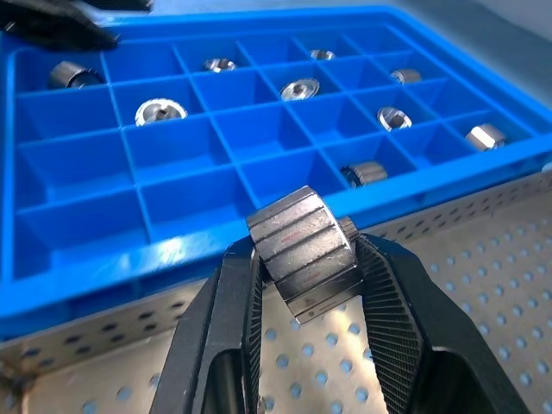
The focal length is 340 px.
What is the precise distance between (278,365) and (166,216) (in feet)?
0.349

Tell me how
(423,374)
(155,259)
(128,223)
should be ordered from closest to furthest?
(423,374)
(155,259)
(128,223)

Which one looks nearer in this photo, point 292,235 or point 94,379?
point 292,235

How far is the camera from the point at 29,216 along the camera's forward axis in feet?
0.536

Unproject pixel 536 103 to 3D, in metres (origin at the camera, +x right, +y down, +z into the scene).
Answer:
(0.211, -0.081, 0.271)

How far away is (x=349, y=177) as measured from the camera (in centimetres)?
23.3

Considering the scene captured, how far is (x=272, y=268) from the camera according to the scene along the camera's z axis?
0.089 metres

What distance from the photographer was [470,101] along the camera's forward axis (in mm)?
291

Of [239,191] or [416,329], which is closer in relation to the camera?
[416,329]

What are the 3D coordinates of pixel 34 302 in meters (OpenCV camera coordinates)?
(-0.088, 0.036, 0.124)

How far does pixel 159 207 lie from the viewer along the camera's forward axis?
19.9cm

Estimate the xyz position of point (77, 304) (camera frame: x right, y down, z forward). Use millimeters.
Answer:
(-80, 41, 138)

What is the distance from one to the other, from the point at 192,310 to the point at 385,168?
0.671 ft

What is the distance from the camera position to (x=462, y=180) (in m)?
0.199

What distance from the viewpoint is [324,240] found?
0.090 m

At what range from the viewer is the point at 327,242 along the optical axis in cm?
9.0

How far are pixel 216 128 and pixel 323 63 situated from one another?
0.123m

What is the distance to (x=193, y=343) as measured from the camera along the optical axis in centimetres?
6.2

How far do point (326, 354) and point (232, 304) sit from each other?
13.5 centimetres

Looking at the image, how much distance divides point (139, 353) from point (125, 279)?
5.9 cm

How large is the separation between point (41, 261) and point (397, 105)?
277 millimetres

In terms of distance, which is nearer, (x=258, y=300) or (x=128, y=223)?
(x=258, y=300)

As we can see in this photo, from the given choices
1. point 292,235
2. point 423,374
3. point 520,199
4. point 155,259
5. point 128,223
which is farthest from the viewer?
point 520,199
